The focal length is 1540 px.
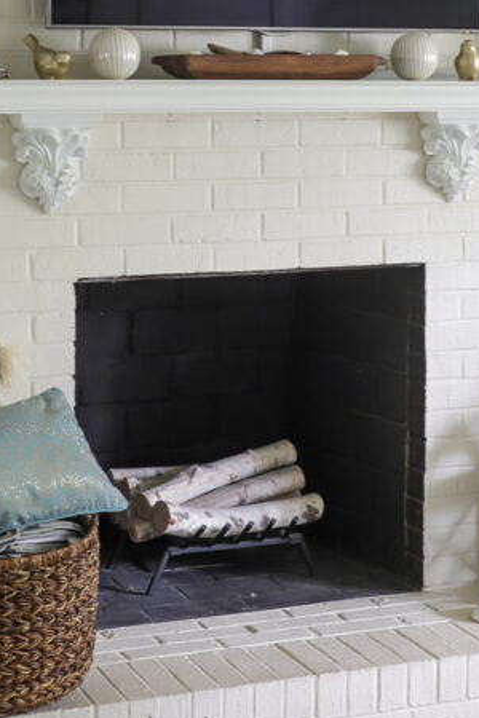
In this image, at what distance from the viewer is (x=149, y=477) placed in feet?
12.7

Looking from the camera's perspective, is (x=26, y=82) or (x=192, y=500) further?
(x=192, y=500)

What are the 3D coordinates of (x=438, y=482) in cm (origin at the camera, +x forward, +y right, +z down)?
(374, 48, 29)

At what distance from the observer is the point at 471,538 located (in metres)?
3.79

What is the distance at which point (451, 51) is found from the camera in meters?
3.63

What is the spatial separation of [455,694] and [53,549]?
3.12 ft

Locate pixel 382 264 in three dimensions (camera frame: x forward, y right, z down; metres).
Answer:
(3.65, 0.34, -0.23)

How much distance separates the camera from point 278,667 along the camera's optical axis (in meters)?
3.25

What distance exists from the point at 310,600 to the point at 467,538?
415 mm

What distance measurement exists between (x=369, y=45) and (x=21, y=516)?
4.63 ft

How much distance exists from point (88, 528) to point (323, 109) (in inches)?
40.7

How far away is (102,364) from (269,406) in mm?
496

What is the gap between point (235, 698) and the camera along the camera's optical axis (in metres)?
3.15

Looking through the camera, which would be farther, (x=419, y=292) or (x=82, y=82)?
(x=419, y=292)

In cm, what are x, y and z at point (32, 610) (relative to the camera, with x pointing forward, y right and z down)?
(291, -38, 46)

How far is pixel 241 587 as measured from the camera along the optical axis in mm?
3746

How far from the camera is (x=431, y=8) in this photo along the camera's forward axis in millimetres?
3527

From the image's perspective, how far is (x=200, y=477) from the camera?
12.5 feet

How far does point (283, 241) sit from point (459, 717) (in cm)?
110

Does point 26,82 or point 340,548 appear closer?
point 26,82

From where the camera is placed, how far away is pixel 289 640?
340 cm
